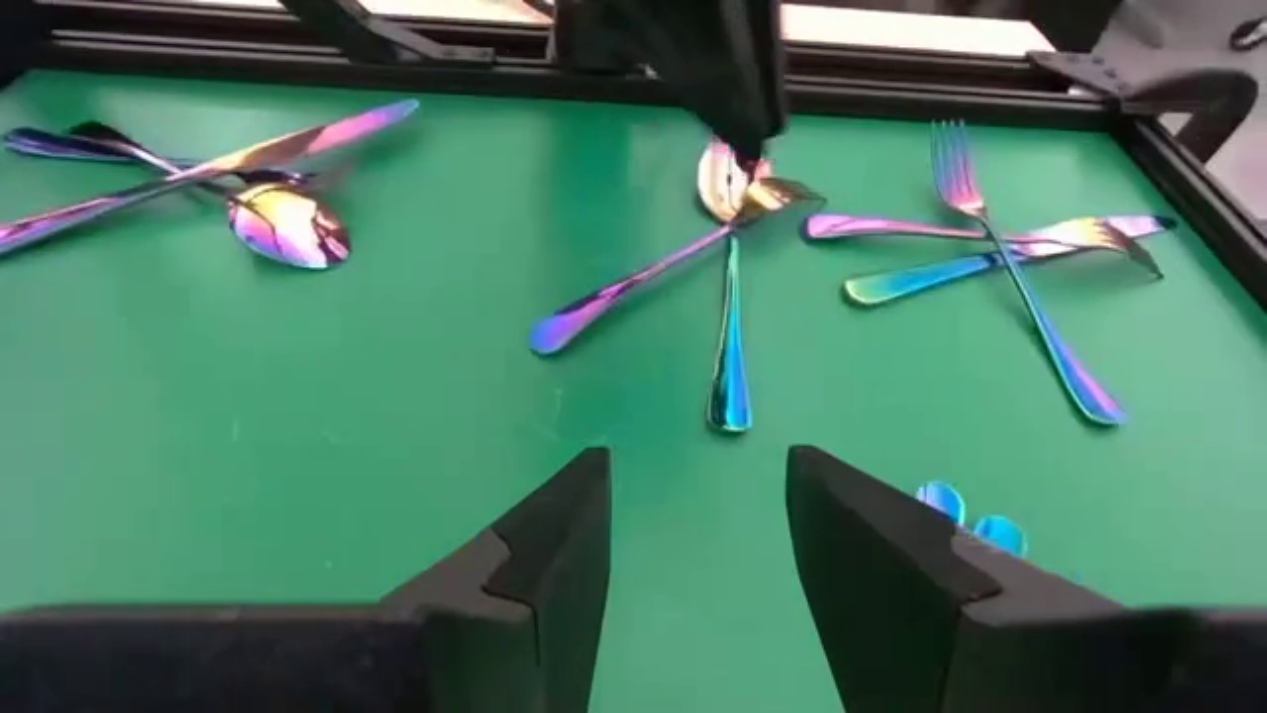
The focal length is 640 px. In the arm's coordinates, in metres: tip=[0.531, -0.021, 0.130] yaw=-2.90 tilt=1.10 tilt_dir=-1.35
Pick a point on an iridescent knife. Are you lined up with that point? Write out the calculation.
Iridescent knife: at (284, 149)
Where the gripper would land if lowered straight down: (651, 684)
Gap right in the image ≈ -0.199 m
Gap up in the image ≈ 0.261 m
Image right, in the arm's axes = (cos(yaw), sin(yaw)) = (cos(-2.90), sin(-2.90)) = (-0.971, -0.239)
Image up, in the arm's axes = (-sin(yaw), cos(yaw)) = (0.239, -0.971)
Move = gap right × image right + gap up × image up = -0.199 × (-0.971, -0.239) + 0.261 × (0.239, -0.971) = (0.256, -0.206) m
New position = tip + move = (0.531, -0.021) + (0.256, -0.206) = (0.787, -0.227) m
Length of the move = √(0.256² + (-0.206)²) = 0.329 m
Lined up (within 0.02 m)? 0.329 ≥ 0.02, so no
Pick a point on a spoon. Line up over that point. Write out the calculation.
Spoon: at (777, 197)
Where the gripper would land if lowered straight down: (651, 684)
Gap right in the image ≈ 0.072 m
Gap up in the image ≈ 0.248 m
Image right, in the arm's axes = (cos(yaw), sin(yaw)) = (cos(-2.90), sin(-2.90)) = (-0.971, -0.239)
Image up, in the arm's axes = (-sin(yaw), cos(yaw)) = (0.239, -0.971)
Move = gap right × image right + gap up × image up = 0.072 × (-0.971, -0.239) + 0.248 × (0.239, -0.971) = (-0.011, -0.258) m
New position = tip + move = (0.531, -0.021) + (-0.011, -0.258) = (0.520, -0.279) m
Length of the move = √((-0.011)² + (-0.258)²) = 0.258 m
Lined up to begin with (within 0.02 m)? 0.258 ≥ 0.02, so no
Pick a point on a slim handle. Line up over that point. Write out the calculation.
Slim handle: at (727, 393)
Where the gripper would land if lowered straight down: (651, 684)
Gap right in the image ≈ 0.034 m
Gap up in the image ≈ 0.115 m
Image right, in the arm's axes = (cos(yaw), sin(yaw)) = (cos(-2.90), sin(-2.90)) = (-0.971, -0.239)
Image up, in the arm's axes = (-sin(yaw), cos(yaw)) = (0.239, -0.971)
Move = gap right × image right + gap up × image up = 0.034 × (-0.971, -0.239) + 0.115 × (0.239, -0.971) = (-0.006, -0.120) m
New position = tip + move = (0.531, -0.021) + (-0.006, -0.120) = (0.525, -0.141) m
Length of the move = √((-0.006)² + (-0.120)²) = 0.120 m
Lined up to begin with (within 0.02 m)? 0.120 ≥ 0.02, so no
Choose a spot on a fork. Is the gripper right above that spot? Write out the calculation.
Fork: at (953, 157)
Where the gripper would land if lowered straight down: (651, 684)
Gap right in the image ≈ 0.199 m
Gap up in the image ≈ 0.313 m
Image right, in the arm's axes = (cos(yaw), sin(yaw)) = (cos(-2.90), sin(-2.90)) = (-0.971, -0.239)
Image up, in the arm's axes = (-sin(yaw), cos(yaw)) = (0.239, -0.971)
Move = gap right × image right + gap up × image up = 0.199 × (-0.971, -0.239) + 0.313 × (0.239, -0.971) = (-0.118, -0.351) m
New position = tip + move = (0.531, -0.021) + (-0.118, -0.351) = (0.413, -0.372) m
Length of the move = √((-0.118)² + (-0.351)²) = 0.370 m
Lined up (within 0.02 m)? 0.370 ≥ 0.02, so no
